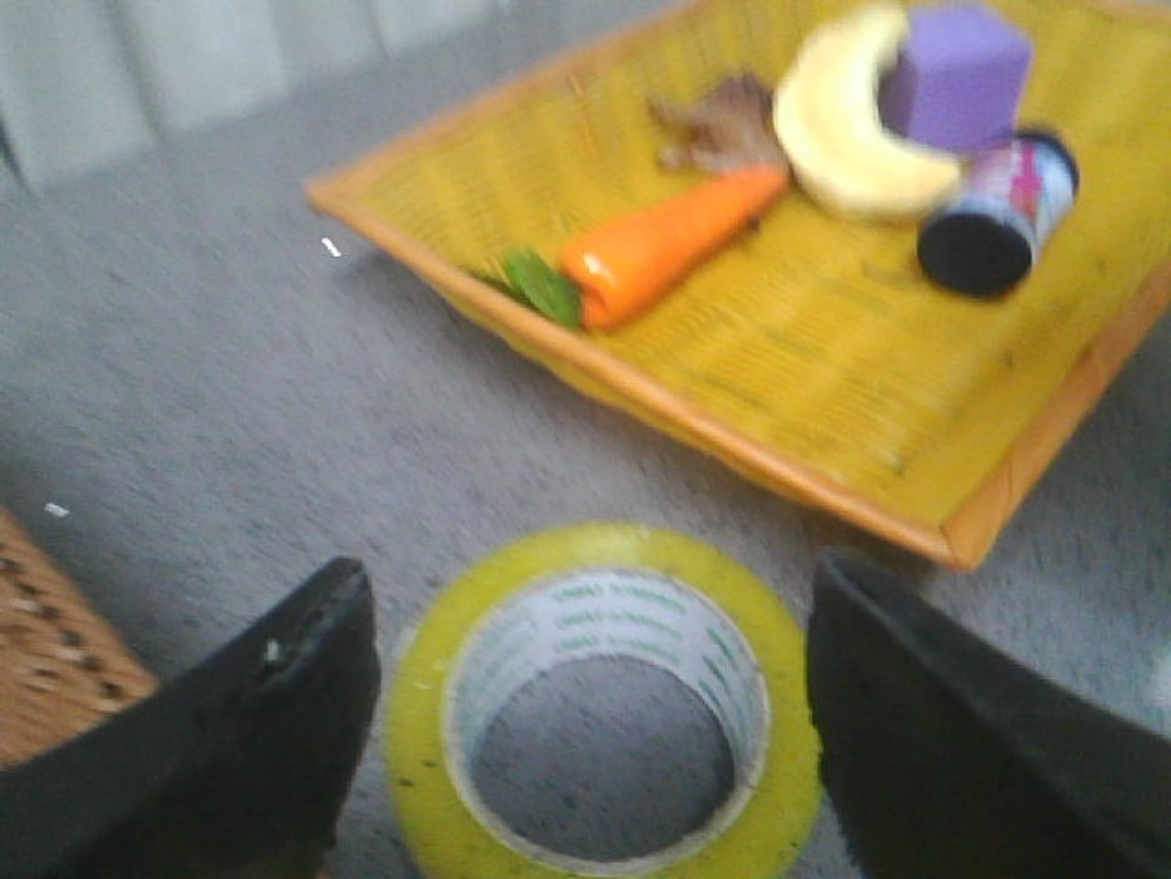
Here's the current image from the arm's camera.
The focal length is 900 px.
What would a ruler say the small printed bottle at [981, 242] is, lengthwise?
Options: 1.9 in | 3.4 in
3.4 in
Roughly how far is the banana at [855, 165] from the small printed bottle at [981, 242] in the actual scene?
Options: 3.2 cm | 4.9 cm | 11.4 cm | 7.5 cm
7.5 cm
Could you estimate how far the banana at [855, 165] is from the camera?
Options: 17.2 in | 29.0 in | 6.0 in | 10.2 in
17.2 in
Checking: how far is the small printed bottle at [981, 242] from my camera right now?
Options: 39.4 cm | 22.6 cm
39.4 cm
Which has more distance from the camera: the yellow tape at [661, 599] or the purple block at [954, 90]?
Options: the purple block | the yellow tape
the purple block
